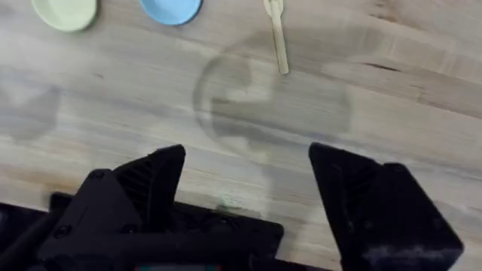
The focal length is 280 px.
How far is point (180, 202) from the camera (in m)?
0.438
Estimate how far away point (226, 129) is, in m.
0.403
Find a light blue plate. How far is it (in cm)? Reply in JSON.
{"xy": [171, 12], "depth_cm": 35.0}
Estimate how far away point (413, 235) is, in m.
0.114
